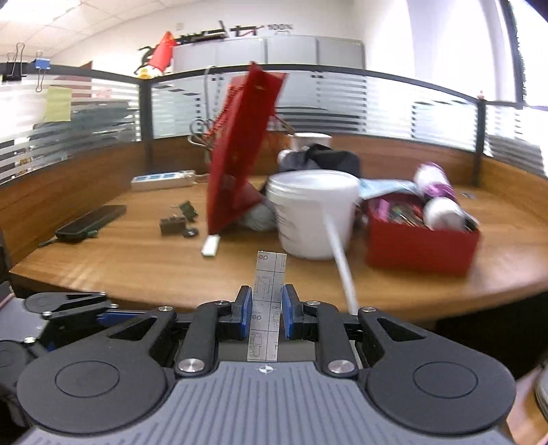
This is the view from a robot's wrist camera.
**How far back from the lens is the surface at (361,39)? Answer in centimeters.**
The camera is 177.5 centimeters from the surface at (361,39).

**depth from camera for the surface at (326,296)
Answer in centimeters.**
Somewhere near 25.2 centimeters.

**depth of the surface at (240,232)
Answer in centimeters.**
39.1 centimeters from the camera.

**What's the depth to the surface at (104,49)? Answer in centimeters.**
About 204.7 centimeters from the camera.

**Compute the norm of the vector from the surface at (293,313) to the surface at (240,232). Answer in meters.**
About 0.299 meters apart.

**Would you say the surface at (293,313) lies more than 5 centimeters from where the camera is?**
Yes.

